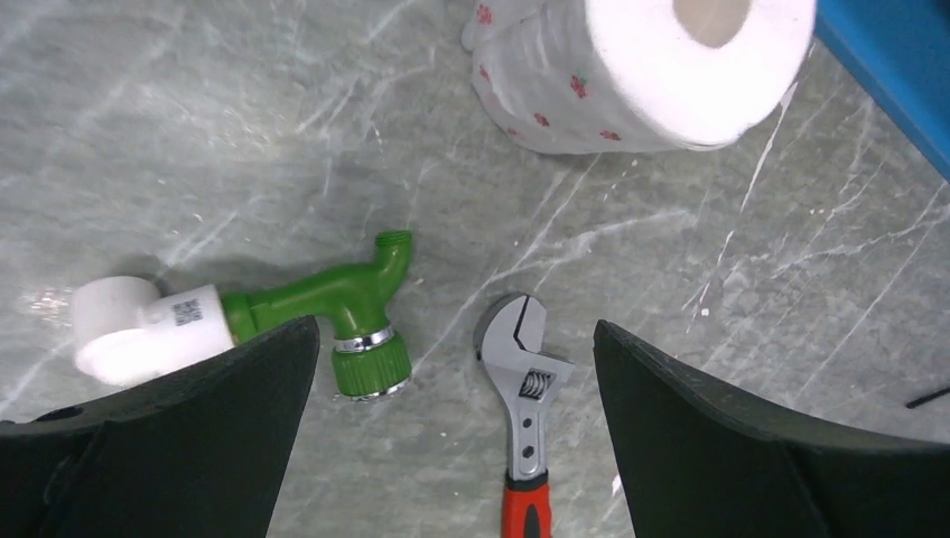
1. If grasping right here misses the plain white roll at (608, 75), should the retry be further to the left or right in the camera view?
right
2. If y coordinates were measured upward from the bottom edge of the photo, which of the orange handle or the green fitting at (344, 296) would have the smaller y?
the orange handle
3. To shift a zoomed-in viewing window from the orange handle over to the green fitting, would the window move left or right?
left
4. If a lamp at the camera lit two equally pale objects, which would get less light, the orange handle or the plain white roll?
the orange handle
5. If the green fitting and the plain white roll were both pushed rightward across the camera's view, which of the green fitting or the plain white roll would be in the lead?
the plain white roll
